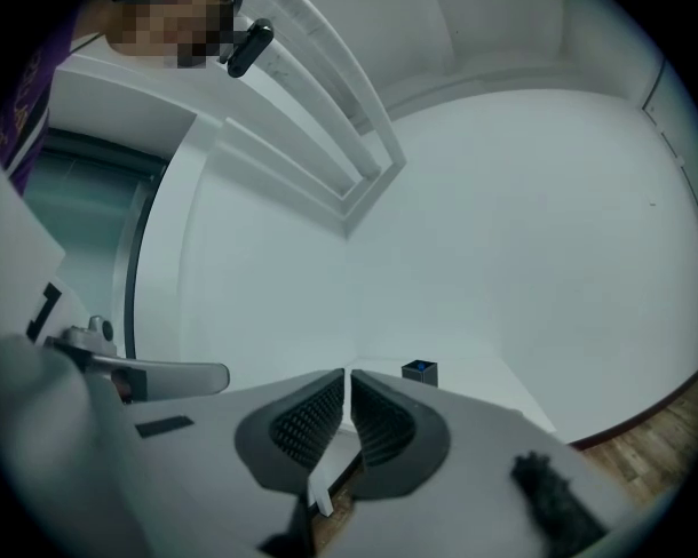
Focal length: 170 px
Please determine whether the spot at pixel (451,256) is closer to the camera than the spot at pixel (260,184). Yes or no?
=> No.
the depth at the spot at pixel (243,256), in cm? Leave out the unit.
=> 55.9
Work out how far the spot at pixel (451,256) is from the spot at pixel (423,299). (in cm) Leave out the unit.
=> 27.0
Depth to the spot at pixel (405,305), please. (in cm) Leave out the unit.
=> 94.2
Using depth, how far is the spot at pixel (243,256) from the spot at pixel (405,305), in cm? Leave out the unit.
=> 83.0
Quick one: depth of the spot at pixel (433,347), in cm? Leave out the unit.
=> 83.4
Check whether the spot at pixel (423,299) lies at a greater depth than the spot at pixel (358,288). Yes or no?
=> No.
